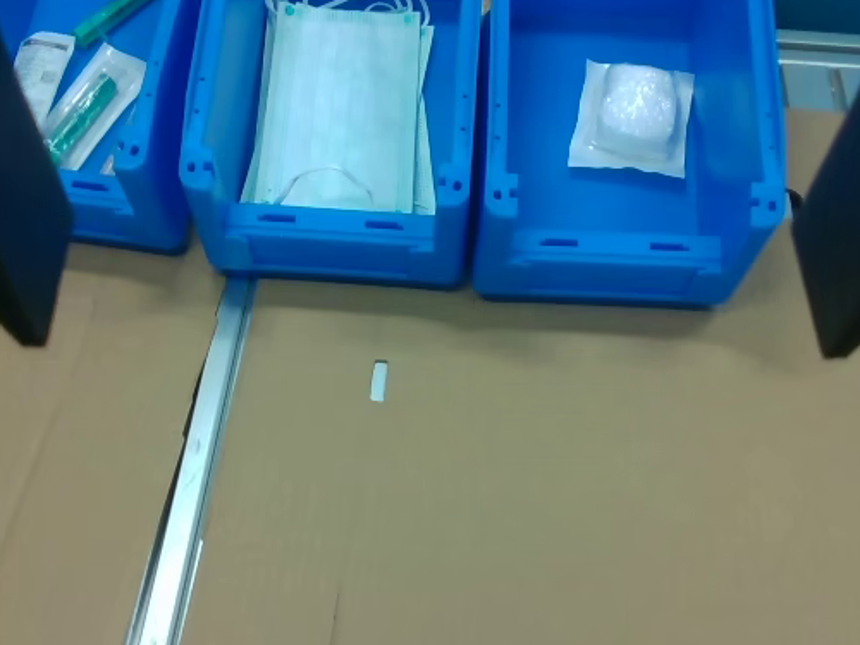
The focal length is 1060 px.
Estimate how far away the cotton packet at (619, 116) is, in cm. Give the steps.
Actual size ≈ 6.7 cm
Edges: (578, 112), (686, 124)
Apparent size = √((686 - 578)² + (124 - 112)²) = 109 px
Depth = focal length · actual size / apparent size = 1060 · 6.7 / 109 = 65.2 cm
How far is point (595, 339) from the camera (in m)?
0.617
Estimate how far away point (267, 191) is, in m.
0.638
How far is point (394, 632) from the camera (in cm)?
52.0
